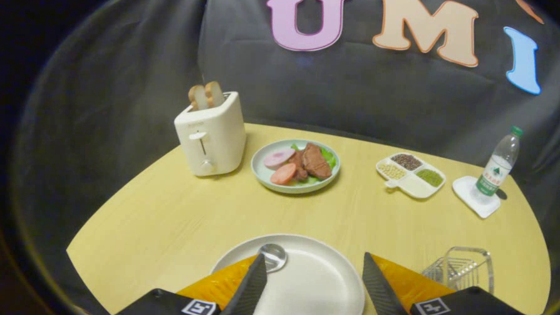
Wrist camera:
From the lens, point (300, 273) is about 24.2 centimetres away.
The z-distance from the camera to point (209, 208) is 39.2 centimetres.
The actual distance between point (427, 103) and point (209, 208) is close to 67.4 centimetres.
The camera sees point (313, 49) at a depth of 57.9 centimetres.
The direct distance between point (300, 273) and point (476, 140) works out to 68.9 centimetres.
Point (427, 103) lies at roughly 49.2 centimetres from the camera.
